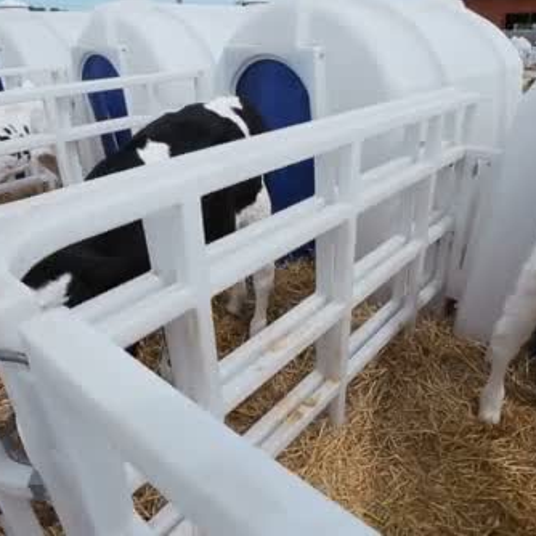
Need the farther of the vertical fence post at (x=339, y=267) and the point at (x=98, y=392) from the camera.
Answer:
The vertical fence post at (x=339, y=267)
How much farther into the scene does the point at (x=413, y=223) lie than the point at (x=336, y=284)? Answer in meters.
Answer:
About 0.41m
Under 1m from the camera, the point at (x=315, y=454)? (Y/N)
Answer:
N
What's the distance between the vertical fence post at (x=339, y=267) and the point at (x=98, y=392)? Answer in meters.
Answer:
About 1.09m
Can you estimate how far the point at (x=315, y=454) is from the point at (x=336, y=284)? Answer in meters.
Answer:
About 0.63m
